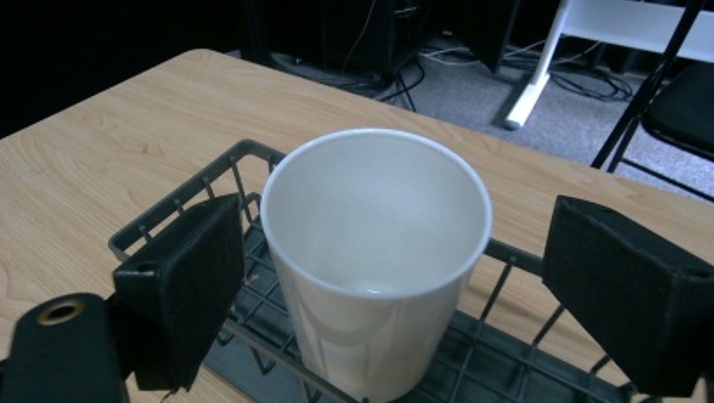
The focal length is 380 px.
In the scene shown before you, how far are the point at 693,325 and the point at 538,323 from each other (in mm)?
208

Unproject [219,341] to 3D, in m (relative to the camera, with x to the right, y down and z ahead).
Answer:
(-0.081, 0.082, 0.221)

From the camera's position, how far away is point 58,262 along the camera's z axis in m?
0.278

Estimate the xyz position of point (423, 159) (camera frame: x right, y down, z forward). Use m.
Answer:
(0.025, -0.016, 0.145)

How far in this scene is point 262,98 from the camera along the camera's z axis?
44.6 cm

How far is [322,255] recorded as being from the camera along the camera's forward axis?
174 mm

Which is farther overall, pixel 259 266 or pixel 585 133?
pixel 585 133

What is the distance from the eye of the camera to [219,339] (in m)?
0.222

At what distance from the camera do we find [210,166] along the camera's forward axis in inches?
7.88

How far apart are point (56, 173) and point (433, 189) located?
36.6 cm

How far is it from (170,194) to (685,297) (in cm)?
19.0

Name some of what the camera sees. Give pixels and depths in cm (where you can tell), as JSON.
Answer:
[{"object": "white paper cup", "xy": [376, 252], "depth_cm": 18.4}, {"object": "dark wire basket", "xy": [192, 191]}]

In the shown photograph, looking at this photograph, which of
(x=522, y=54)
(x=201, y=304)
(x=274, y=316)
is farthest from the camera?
(x=522, y=54)

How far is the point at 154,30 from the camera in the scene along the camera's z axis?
111.4cm

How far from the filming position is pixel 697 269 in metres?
0.062

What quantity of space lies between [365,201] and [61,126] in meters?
0.404

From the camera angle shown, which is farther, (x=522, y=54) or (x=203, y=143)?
(x=522, y=54)

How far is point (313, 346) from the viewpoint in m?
0.135
